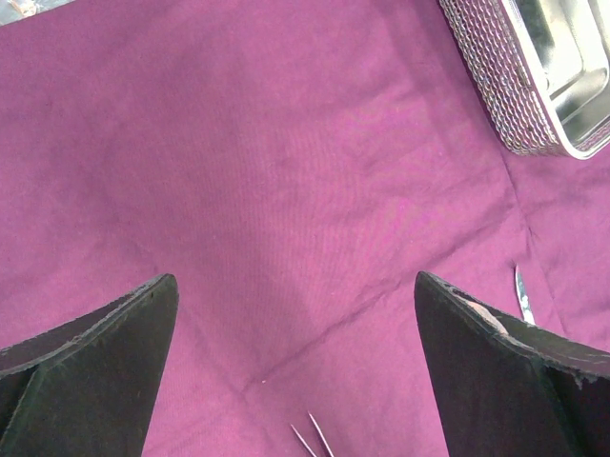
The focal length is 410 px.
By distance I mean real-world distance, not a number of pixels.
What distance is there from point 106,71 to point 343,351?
0.280m

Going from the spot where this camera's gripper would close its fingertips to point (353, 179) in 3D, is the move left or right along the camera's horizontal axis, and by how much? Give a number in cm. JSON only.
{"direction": "right", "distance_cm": 4.4}

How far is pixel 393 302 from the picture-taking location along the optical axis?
364 millimetres

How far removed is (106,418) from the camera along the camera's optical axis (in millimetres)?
93

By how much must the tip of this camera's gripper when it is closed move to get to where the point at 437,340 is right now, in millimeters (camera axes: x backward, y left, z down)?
(26, -44, 15)

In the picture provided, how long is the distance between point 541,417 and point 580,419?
0.42 inches

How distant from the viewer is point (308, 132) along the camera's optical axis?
0.328 metres

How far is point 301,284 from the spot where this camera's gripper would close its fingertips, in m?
0.187

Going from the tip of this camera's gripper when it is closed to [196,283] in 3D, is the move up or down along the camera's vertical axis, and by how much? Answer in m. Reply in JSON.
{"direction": "down", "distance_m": 0.022}

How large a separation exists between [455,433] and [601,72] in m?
0.456

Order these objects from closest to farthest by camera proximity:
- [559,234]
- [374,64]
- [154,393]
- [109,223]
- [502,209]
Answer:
1. [154,393]
2. [109,223]
3. [374,64]
4. [502,209]
5. [559,234]

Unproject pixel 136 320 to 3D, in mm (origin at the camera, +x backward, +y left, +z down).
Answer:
(-110, 45, 25)

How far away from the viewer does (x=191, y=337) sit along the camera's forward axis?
30.8 cm

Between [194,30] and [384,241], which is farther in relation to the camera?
[384,241]

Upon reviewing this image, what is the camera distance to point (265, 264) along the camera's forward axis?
324 mm

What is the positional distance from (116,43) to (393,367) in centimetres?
33.8

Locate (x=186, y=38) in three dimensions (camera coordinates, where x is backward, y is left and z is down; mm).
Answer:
(-293, 85, -136)

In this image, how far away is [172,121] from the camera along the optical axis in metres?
0.293

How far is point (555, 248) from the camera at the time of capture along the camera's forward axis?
1.387ft

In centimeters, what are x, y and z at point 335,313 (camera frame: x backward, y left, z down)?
(-34.6, -2.5, 7.2)

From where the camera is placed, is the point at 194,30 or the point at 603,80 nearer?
the point at 194,30

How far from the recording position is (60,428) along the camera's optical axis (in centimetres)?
7.5

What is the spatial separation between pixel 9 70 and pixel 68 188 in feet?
0.267

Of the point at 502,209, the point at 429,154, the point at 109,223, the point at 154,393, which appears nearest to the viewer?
the point at 154,393

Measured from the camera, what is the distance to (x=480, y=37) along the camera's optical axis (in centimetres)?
33.4

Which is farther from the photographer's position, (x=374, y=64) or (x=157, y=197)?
(x=374, y=64)

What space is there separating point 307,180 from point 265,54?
0.330 feet
